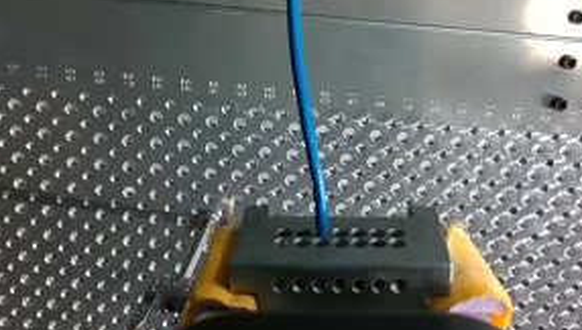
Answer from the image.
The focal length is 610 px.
Prompt: Determine whether the spot at [169, 300] is positioned at a distance of less than 200 millimetres from the camera.
Response: No.

Prompt: the depth at the spot at [462, 212]? Use mm.
Response: The camera sees the spot at [462, 212] at a depth of 460 millimetres.

Prompt: does the camera sit more than 900 millimetres from the spot at [51, 108]
Response: No.

Prompt: What is the distance between the camera and the spot at [108, 161]? Use mm.
Response: Seen from the camera, the spot at [108, 161] lies at a depth of 463 millimetres.

Prompt: How far back from the lens is the spot at [155, 19]? Use mm.
Response: In camera coordinates, the spot at [155, 19] has a depth of 428 millimetres.

Prompt: How far is the spot at [27, 151] from me, looking through this camera? Use mm.
Response: Along the camera's viewing axis, the spot at [27, 151] is 464 millimetres out.

Prompt: Could you check if the spot at [487, 170] is closer to the camera than 310 millimetres?
Response: No.

Prompt: Not the pixel distance, the real one: how far is the spot at [27, 151] from the spot at [108, 161]? Use mm.
Response: The distance of the spot at [27, 151] from the spot at [108, 161] is about 59 millimetres.

